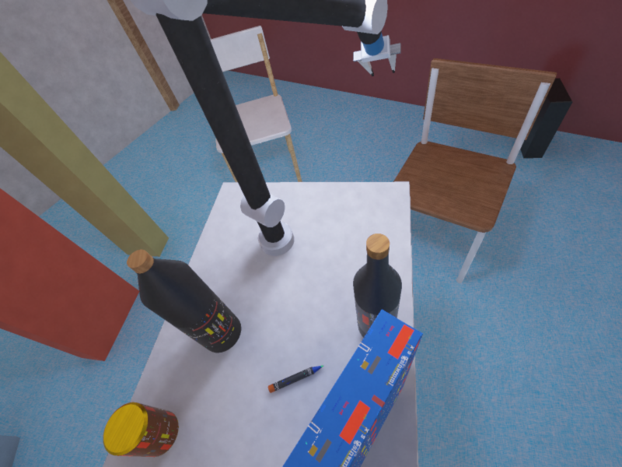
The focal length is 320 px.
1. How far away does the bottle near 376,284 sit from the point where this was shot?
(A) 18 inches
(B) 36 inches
(A) 18 inches
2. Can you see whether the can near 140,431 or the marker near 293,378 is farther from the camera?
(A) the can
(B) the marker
(B) the marker
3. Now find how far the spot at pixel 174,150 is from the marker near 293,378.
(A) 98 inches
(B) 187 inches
(A) 98 inches
